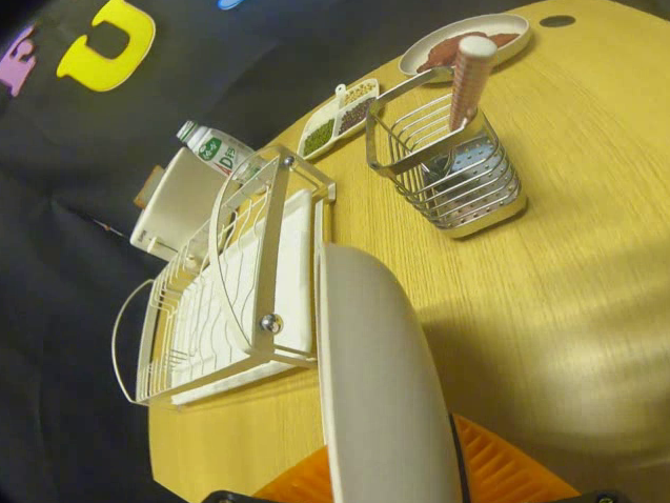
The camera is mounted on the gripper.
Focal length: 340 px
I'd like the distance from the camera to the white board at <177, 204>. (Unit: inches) Roughly 20.9in
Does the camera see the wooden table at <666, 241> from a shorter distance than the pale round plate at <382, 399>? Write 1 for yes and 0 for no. 0
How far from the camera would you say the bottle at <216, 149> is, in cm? Roughly 50.6cm
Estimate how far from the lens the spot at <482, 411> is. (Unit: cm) Roughly 16.5cm
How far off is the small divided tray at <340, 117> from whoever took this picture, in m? Roughly 0.515m
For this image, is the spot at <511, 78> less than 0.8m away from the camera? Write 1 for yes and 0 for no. 1
